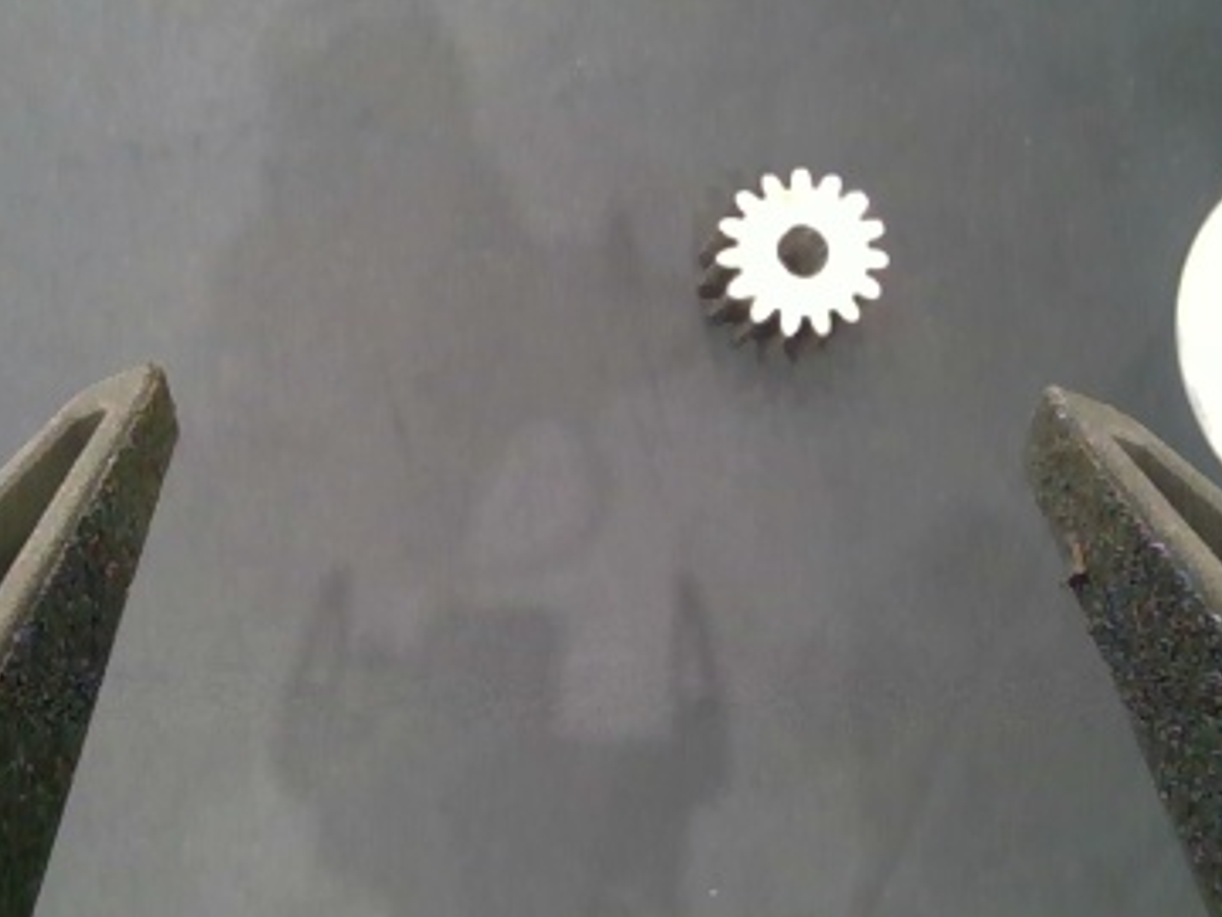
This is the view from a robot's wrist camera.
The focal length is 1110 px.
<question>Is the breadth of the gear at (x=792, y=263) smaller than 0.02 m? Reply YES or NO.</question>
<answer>NO.</answer>
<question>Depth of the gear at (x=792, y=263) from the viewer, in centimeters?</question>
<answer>34.4</answer>
